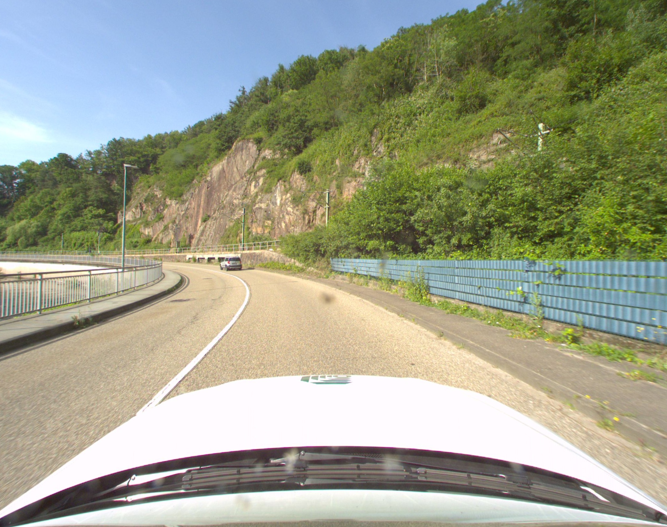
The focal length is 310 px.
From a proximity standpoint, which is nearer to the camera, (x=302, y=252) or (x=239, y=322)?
(x=239, y=322)

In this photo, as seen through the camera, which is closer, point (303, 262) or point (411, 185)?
point (411, 185)

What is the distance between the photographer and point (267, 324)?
747 cm

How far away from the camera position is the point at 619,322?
4405 mm

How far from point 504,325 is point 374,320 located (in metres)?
2.73

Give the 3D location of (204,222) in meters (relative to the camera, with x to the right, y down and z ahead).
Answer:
(-32.21, -9.98, 75.14)

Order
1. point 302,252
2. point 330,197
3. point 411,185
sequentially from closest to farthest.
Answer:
1. point 411,185
2. point 302,252
3. point 330,197

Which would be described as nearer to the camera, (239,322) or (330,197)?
(239,322)

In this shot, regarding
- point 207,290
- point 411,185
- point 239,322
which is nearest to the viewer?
point 239,322

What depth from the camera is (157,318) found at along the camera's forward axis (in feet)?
30.0

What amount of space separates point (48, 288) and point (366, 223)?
13.0 m

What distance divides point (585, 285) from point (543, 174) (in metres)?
9.66

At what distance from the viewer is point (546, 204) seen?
11.7 meters

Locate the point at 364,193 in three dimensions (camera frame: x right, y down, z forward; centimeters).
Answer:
(194, -456, 2029)

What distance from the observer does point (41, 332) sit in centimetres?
684

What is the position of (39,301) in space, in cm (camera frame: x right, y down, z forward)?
(-857, 110, 868)

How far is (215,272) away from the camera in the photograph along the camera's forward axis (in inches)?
1316

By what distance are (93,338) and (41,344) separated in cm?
96

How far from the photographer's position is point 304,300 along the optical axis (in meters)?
11.7

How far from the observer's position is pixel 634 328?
424 centimetres

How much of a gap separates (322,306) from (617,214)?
8.74m

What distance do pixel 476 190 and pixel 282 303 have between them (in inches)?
356

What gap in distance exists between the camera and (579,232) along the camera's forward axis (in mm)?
9764
